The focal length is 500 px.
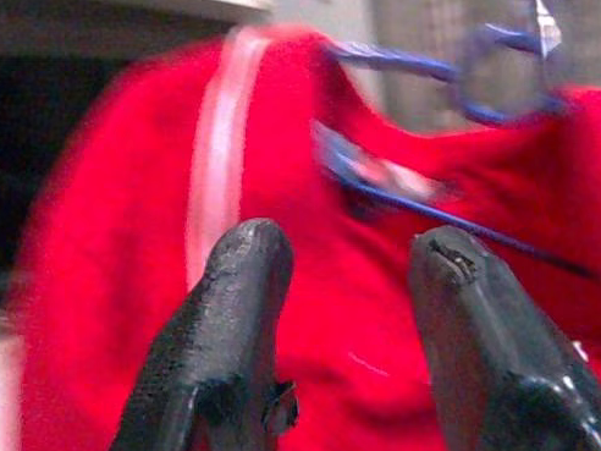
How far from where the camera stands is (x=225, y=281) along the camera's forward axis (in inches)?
2.90

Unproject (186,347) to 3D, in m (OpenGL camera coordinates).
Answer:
(-0.015, -0.016, -0.064)

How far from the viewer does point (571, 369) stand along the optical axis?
0.062 m

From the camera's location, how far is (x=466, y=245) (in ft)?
0.274

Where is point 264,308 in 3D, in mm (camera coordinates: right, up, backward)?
(-5, -12, -73)

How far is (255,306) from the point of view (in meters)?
0.071

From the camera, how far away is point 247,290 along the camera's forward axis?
0.072 m

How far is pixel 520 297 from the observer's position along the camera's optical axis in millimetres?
71

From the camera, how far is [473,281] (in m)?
0.073

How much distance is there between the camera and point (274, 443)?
0.269 feet

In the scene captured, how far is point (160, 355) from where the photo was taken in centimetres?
6.5

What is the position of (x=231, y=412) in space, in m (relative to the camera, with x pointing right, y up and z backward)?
(-0.008, -0.023, -0.061)
